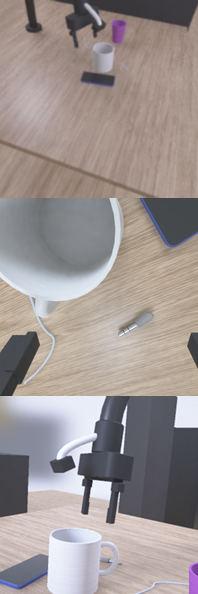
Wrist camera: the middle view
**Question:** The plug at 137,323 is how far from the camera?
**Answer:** about 21.8 cm

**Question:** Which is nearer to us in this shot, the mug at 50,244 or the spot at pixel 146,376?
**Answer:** the mug at 50,244

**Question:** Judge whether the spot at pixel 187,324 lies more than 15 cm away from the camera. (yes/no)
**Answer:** yes

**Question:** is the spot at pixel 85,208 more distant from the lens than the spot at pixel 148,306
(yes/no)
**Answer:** no

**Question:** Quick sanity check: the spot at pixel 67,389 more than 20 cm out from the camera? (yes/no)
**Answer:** yes

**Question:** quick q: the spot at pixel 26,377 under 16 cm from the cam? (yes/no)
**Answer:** no

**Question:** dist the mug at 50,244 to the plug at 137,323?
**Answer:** about 13.9 cm

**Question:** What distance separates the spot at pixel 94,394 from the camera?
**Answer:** about 29.6 cm

